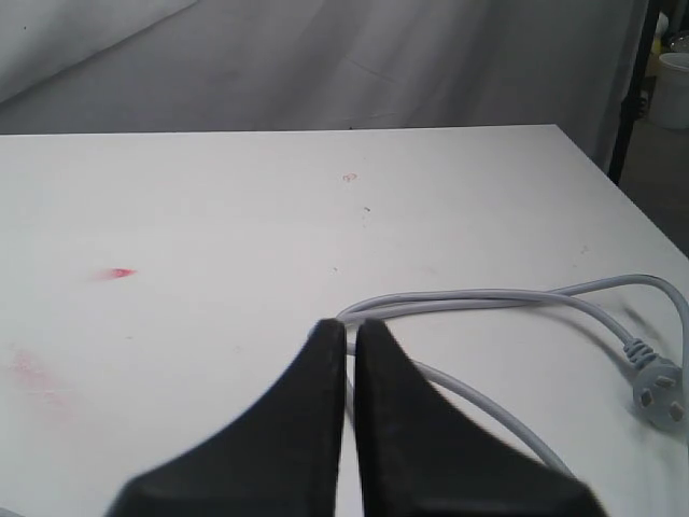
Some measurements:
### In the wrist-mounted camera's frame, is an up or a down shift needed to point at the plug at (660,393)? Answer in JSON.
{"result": "down"}

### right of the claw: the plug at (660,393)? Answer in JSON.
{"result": true}

